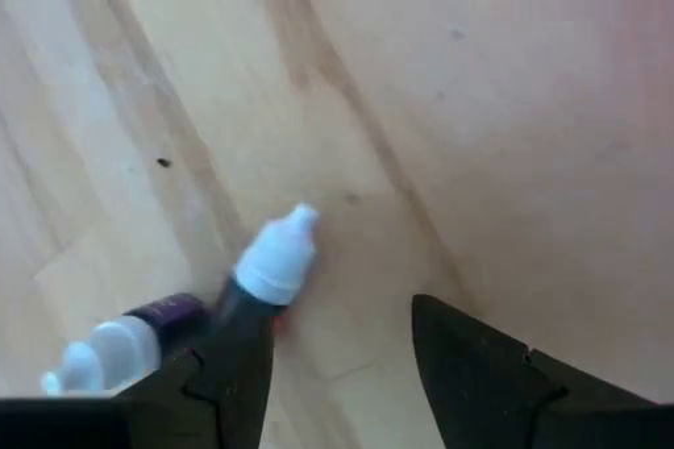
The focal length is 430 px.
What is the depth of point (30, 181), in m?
0.160
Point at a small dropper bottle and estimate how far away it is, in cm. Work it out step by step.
Position in the image: (261, 275)
Opposite edges: (244, 252), (303, 283)
Size in the image = √((303 - 244)² + (283 - 252)²) = 67 px
Real size ≈ 1.7 cm
Distance = focal length × real size / size in the image = 430 × 1.7 / 67 = 10.9 cm
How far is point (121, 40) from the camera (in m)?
0.133
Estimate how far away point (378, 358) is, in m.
0.112
